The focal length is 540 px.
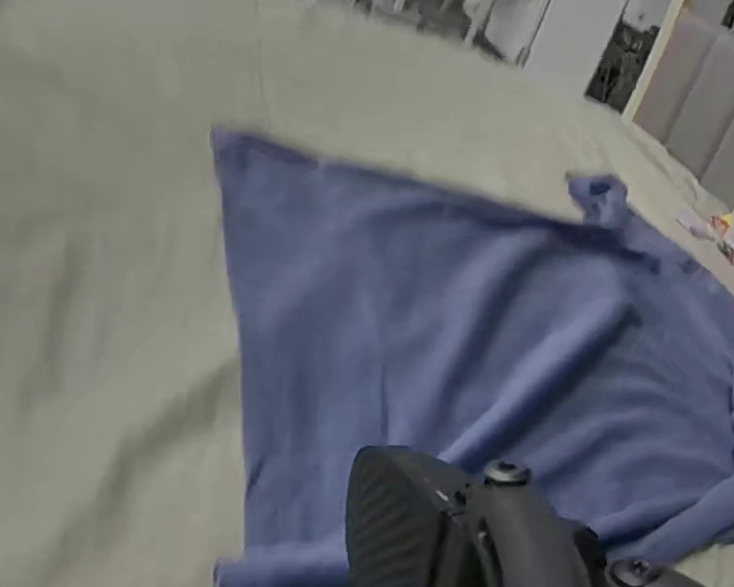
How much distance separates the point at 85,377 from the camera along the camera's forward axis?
8.87 inches

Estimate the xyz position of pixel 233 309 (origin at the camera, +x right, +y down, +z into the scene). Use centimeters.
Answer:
(-7.5, 1.0, 30.1)

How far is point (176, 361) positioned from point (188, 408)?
0.027 meters

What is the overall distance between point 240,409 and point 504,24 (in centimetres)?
440.4

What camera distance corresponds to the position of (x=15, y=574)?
0.508ft

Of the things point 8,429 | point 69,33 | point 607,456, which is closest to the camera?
point 8,429

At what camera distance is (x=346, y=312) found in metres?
0.341

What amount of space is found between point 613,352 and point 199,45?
1.816 ft

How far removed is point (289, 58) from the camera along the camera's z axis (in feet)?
2.176

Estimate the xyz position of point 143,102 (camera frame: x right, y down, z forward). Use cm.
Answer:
(-19.2, -17.0, 42.6)

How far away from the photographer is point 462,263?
17.17 inches

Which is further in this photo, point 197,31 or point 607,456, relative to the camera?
point 197,31

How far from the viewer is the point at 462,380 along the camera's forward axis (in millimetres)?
342

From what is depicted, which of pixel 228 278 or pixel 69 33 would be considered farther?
pixel 69 33

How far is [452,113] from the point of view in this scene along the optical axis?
74.9 centimetres

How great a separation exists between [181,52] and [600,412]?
0.546 metres

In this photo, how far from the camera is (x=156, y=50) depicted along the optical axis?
1.725 ft

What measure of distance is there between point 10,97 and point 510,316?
438mm

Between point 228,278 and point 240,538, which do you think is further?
point 228,278

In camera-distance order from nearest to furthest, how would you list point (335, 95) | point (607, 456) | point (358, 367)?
point (358, 367) → point (607, 456) → point (335, 95)

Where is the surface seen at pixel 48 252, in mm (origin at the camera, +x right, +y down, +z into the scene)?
(-176, -20, 263)

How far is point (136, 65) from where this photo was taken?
0.479m

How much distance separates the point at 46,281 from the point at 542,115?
92.4 centimetres
